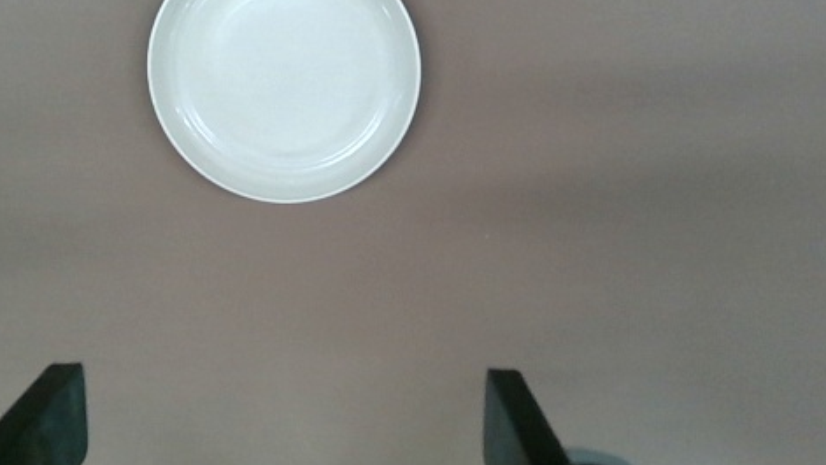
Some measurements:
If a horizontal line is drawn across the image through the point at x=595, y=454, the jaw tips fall above it.
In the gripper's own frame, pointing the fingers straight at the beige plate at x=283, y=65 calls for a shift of 1.0 in left and 2.8 in up.
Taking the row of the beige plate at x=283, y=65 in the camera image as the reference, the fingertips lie below it.
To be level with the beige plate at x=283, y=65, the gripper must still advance 14.2 in.
